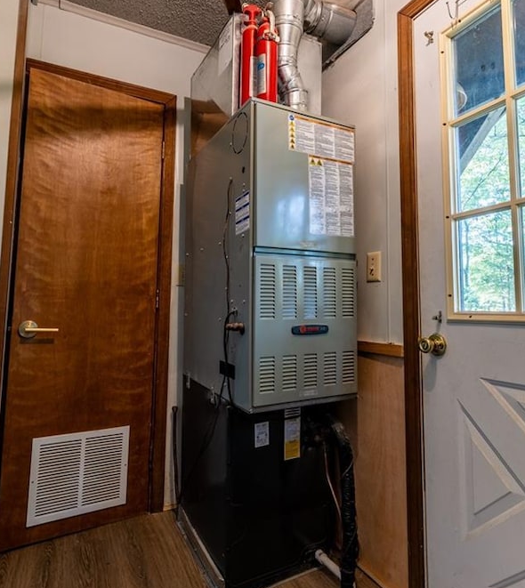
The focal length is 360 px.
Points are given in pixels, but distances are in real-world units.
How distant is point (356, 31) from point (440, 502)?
2.05 metres

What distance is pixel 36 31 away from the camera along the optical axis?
186 cm

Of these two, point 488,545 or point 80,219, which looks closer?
point 488,545

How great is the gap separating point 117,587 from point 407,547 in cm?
115

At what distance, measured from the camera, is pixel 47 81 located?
1.81m

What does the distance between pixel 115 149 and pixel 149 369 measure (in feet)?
4.03

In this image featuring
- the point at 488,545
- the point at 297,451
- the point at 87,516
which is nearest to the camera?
the point at 488,545

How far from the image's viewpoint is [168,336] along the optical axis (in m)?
2.03

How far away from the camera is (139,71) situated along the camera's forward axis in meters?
2.08

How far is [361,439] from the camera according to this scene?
157cm

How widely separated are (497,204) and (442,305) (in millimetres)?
363

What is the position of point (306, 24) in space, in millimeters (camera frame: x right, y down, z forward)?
(207, -1270, 1720)

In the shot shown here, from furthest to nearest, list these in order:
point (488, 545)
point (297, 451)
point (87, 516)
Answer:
point (87, 516), point (297, 451), point (488, 545)

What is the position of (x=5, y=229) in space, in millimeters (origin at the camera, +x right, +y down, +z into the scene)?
(-1076, -272, 1494)

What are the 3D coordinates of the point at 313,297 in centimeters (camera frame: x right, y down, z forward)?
(20, 1, 142)

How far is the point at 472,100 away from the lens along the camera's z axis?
4.05 ft

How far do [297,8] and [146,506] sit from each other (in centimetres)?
258

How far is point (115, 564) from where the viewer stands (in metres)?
1.54

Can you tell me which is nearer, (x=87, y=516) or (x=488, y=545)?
(x=488, y=545)

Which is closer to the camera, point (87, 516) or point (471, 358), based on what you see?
point (471, 358)

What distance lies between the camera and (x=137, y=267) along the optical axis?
1986mm

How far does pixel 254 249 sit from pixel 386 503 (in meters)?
1.14

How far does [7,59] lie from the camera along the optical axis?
4.89ft
